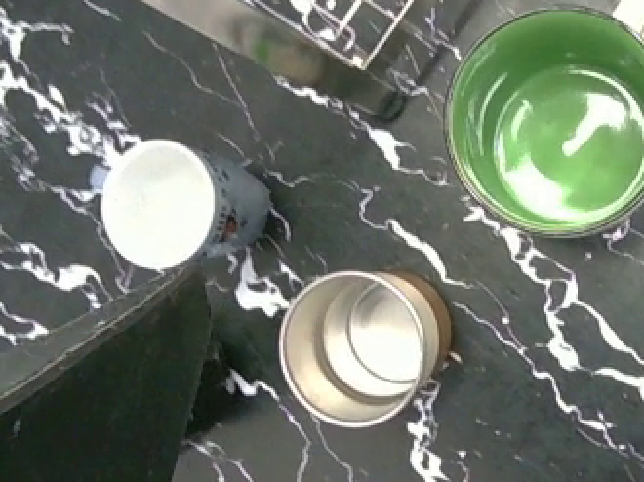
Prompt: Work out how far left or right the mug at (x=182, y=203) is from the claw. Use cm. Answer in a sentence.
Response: Measured sideways from the fingers, the position of the mug at (x=182, y=203) is 13.5 cm left.

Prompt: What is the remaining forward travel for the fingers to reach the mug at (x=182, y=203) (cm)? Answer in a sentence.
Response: The approach depth from the fingertips to the mug at (x=182, y=203) is about 17.4 cm.

